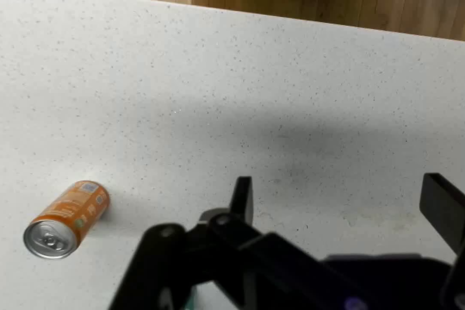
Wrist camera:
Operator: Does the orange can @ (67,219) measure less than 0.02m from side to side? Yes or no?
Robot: No.
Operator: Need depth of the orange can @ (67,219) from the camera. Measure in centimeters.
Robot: 35.9cm.
